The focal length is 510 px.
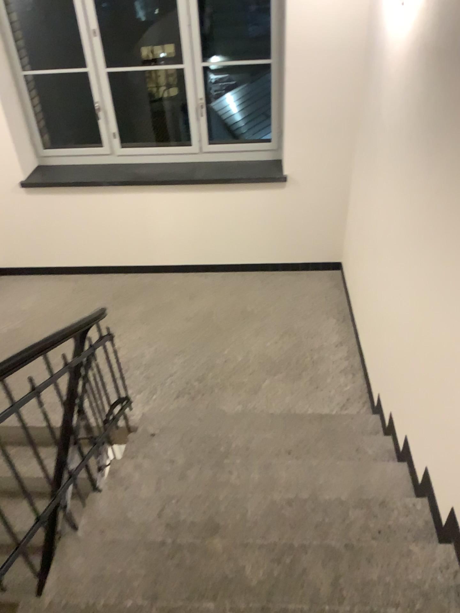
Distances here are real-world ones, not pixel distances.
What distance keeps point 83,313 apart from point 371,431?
2.71 m

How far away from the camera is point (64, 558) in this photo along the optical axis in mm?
1979

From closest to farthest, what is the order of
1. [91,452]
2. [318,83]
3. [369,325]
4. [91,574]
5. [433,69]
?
[91,574], [433,69], [91,452], [369,325], [318,83]

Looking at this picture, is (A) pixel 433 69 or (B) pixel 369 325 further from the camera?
(B) pixel 369 325

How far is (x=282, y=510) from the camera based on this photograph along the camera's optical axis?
227 centimetres

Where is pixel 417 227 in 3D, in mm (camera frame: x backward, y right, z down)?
(-2441, 908, -350)

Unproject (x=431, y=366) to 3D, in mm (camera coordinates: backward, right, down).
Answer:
(-2285, 915, 301)

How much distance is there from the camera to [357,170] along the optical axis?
400 cm

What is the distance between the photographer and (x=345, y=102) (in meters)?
3.99

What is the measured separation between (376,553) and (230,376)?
6.44ft

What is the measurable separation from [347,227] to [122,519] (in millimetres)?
3157

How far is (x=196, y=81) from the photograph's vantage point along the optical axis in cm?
426

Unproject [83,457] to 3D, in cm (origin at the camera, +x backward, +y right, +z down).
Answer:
(-262, -75, 82)

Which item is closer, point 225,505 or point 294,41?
point 225,505

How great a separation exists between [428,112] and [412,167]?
30 centimetres

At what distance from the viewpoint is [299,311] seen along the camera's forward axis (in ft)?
14.5

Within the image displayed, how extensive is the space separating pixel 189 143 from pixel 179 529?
11.1ft

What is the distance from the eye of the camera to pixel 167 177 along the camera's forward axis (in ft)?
14.9

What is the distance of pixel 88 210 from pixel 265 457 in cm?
303

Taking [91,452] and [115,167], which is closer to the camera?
[91,452]

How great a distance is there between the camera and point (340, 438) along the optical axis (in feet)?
9.55

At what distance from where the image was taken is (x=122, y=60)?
4.29 meters

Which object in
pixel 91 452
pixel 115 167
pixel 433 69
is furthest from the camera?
pixel 115 167
